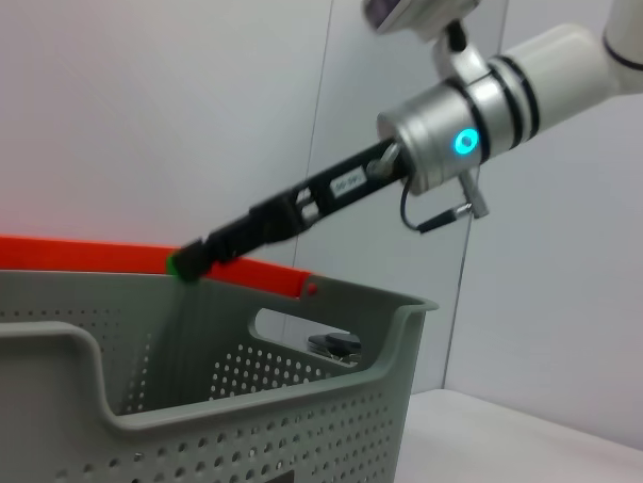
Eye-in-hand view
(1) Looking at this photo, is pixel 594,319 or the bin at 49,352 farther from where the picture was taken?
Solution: Pixel 594,319
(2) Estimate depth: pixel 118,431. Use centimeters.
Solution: 23.5 cm
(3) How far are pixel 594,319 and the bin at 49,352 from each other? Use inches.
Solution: 32.6 in
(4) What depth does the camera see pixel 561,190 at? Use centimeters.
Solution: 91.7 cm
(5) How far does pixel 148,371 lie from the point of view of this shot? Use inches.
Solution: 21.5 in
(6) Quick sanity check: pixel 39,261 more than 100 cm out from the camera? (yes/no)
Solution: No
